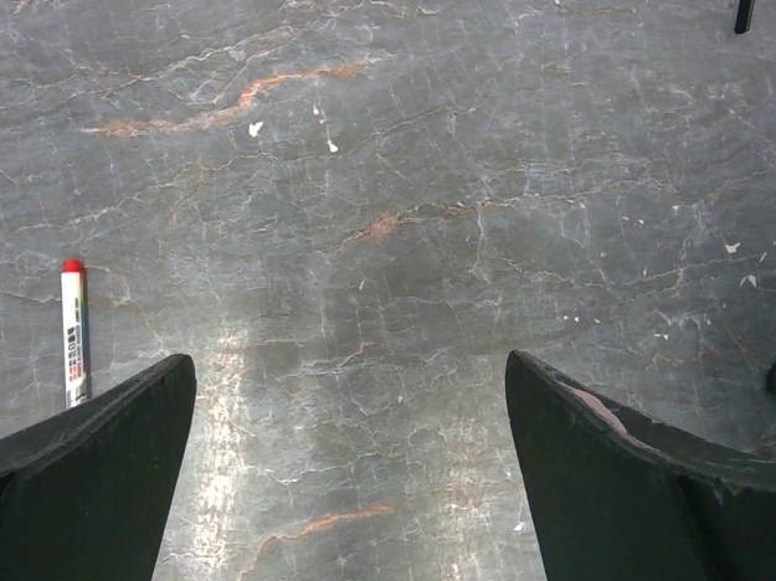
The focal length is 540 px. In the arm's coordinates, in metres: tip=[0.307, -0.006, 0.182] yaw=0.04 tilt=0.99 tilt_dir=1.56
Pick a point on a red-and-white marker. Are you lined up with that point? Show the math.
Red-and-white marker: at (73, 276)
Spot straight below the gripper: (325, 361)
Error right in the image ≈ -0.141 m
Error up in the image ≈ 0.049 m
Image right, in the arm's axes = (cos(yaw), sin(yaw)) = (cos(0.04), sin(0.04)) = (0.999, 0.040)
Image up, in the arm's axes = (-sin(yaw), cos(yaw)) = (-0.040, 0.999)
Move = error right · image right + error up · image up = -0.141 · (0.999, 0.040) + 0.049 · (-0.040, 0.999) = (-0.143, 0.043) m
New position = tip + move = (0.307, -0.006) + (-0.143, 0.043) = (0.164, 0.037) m
Distance to move = √((-0.143)² + 0.043²) = 0.149 m
Lined up (within 0.02 m)? 0.149 ≥ 0.02, so no
